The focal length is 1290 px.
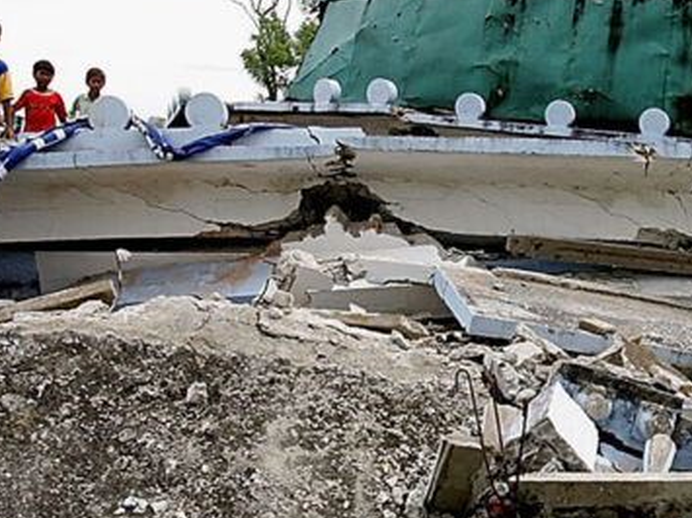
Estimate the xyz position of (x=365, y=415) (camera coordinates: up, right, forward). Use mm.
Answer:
(-571, 76, 4749)

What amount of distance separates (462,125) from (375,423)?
3907 millimetres

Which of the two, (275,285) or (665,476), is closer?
(665,476)

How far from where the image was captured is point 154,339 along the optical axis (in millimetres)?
5096

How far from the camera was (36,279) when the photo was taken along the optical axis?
911 cm

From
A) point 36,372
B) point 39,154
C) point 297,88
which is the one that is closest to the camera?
point 36,372

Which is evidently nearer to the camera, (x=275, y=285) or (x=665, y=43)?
(x=275, y=285)

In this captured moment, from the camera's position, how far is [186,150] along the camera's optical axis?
8221mm

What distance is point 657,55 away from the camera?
8852mm

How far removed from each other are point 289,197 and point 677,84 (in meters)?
2.79

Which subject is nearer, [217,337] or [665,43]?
[217,337]

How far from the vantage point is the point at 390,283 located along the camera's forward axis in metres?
6.77

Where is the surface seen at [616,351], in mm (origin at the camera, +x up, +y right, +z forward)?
(-394, 1148, 5387)

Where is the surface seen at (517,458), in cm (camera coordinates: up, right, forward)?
(-64, 55, 408)

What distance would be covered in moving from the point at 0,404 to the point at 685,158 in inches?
183

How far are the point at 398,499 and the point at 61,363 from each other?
56.0 inches

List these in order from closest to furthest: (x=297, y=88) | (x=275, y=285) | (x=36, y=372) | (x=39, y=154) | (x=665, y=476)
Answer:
(x=665, y=476), (x=36, y=372), (x=275, y=285), (x=39, y=154), (x=297, y=88)

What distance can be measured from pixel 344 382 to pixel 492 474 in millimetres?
980

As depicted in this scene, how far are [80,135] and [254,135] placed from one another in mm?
1076

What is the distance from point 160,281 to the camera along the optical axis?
810 centimetres

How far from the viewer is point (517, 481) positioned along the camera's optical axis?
3.96m

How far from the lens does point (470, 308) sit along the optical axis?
19.9 ft

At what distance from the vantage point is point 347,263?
7.10 metres
